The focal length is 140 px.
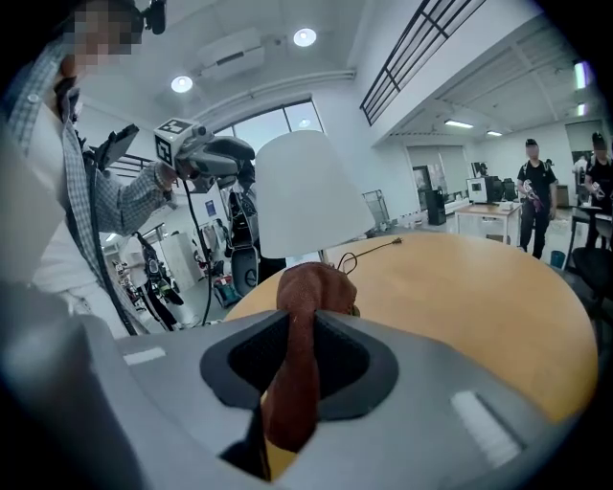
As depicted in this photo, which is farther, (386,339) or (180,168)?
(180,168)

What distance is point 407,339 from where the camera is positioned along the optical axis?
0.180ft

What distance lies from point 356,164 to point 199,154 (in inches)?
154.56

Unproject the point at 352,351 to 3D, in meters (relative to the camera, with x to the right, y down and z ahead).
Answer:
(0.026, 0.060, 0.064)

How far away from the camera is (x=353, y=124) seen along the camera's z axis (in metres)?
3.097

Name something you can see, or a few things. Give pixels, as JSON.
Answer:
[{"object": "dark red cloth", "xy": [309, 278]}]

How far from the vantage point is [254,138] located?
348.0cm

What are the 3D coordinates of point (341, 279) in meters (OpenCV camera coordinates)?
(0.033, 0.035, 0.122)

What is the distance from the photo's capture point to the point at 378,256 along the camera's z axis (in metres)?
0.509

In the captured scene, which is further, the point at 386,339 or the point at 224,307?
the point at 224,307

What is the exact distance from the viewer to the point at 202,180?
24.1cm

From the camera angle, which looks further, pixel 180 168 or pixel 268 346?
pixel 180 168

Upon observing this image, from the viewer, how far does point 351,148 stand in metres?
3.250

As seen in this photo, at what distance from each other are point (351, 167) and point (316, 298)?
3.957 meters

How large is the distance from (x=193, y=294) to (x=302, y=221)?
3731 mm

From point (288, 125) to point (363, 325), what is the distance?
464.1cm

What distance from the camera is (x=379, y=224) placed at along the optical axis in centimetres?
345.0

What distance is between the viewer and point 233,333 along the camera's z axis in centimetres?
6.2
